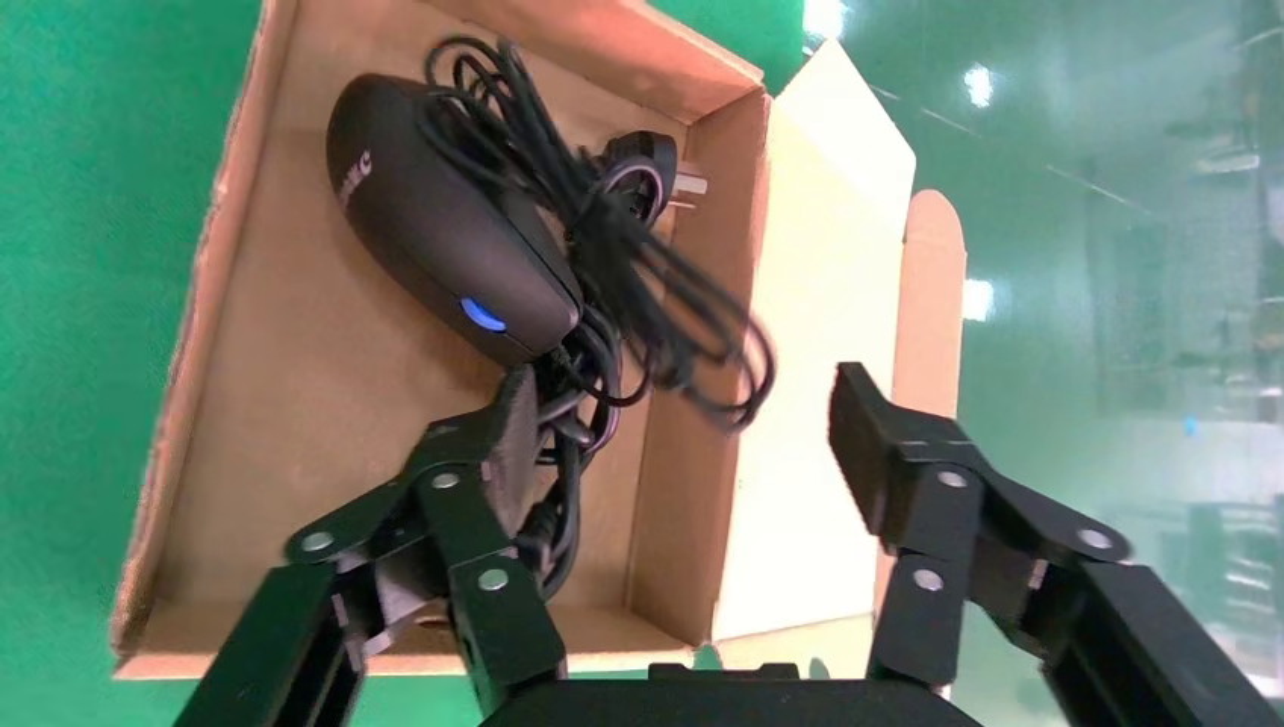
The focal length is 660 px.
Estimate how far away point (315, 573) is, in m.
0.093
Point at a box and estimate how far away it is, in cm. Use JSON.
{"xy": [318, 371], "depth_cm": 22.1}
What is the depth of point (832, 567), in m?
0.352
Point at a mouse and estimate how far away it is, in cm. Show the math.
Pixel: (456, 235)
Edges: (336, 101), (557, 344)
Size in pixels = sqrt((557 - 336)**2 + (344 - 101)**2) = 328 px
True size ~ 9.8 cm
Distance from the camera = focal length * true size / size in pixels = 660 * 9.8 / 328 = 19.7 cm
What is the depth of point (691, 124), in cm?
30.3
